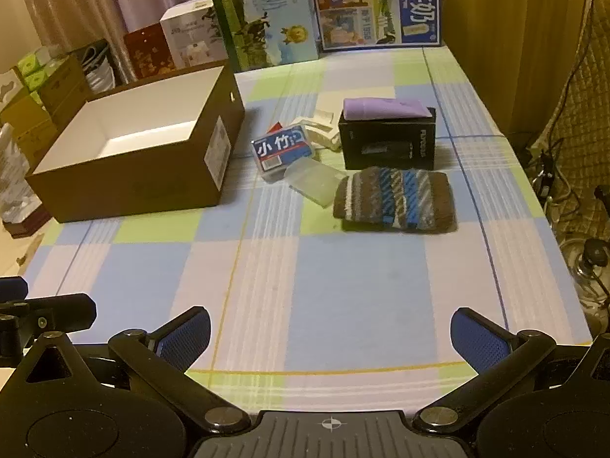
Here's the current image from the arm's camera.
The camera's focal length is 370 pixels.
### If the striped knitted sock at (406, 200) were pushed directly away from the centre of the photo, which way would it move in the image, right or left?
Right

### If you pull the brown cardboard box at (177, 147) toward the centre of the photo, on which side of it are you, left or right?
Right

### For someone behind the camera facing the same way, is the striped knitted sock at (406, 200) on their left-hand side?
No

